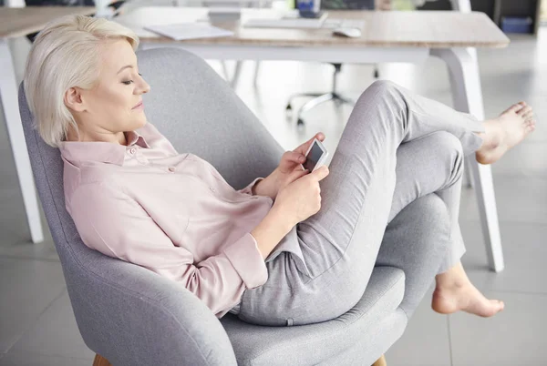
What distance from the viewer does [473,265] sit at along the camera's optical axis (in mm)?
2482

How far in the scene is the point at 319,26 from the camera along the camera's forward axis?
8.90 feet

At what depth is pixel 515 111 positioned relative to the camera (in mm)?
2078

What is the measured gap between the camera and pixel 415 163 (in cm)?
165

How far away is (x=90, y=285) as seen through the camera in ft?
4.18

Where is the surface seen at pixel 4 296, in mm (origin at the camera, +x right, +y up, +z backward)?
(-912, -384, -2342)

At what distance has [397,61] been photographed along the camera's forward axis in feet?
8.08

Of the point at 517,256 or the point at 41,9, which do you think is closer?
the point at 517,256

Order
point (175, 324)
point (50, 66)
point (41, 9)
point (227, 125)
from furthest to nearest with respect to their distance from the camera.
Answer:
1. point (41, 9)
2. point (227, 125)
3. point (50, 66)
4. point (175, 324)

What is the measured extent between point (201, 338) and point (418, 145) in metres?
0.81

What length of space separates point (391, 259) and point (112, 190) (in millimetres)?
693

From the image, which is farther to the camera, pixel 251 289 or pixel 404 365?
pixel 404 365

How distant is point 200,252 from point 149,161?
236 mm

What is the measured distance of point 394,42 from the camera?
241cm

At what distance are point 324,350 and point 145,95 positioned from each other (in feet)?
2.73

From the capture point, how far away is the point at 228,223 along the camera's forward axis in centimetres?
153

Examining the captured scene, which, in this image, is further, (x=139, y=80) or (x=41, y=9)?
(x=41, y=9)

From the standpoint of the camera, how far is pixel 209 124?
74.5 inches

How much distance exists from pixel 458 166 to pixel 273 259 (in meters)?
0.54

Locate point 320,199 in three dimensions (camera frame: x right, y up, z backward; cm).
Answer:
(10, -4, -147)

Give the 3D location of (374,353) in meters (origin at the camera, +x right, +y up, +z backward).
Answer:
(0.22, -0.37, -1.50)

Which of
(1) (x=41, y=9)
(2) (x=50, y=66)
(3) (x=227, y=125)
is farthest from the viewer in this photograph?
(1) (x=41, y=9)

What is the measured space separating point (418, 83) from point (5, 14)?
2.99 m
